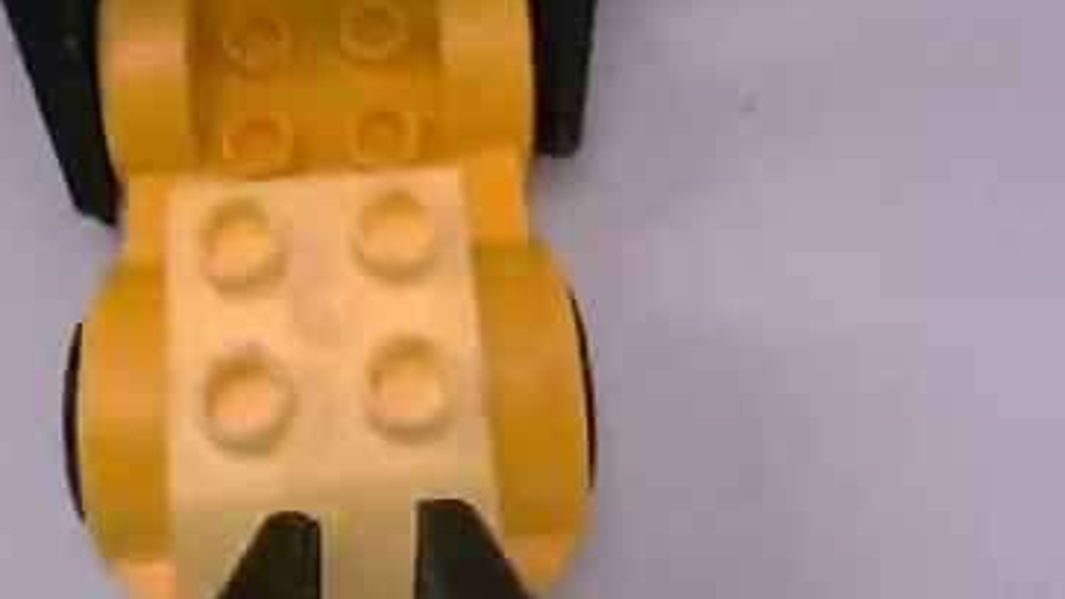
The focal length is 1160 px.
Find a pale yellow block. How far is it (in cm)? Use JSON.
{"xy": [327, 371], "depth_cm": 11.7}
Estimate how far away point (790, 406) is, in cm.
15.3
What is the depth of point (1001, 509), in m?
0.145
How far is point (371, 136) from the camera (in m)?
0.150
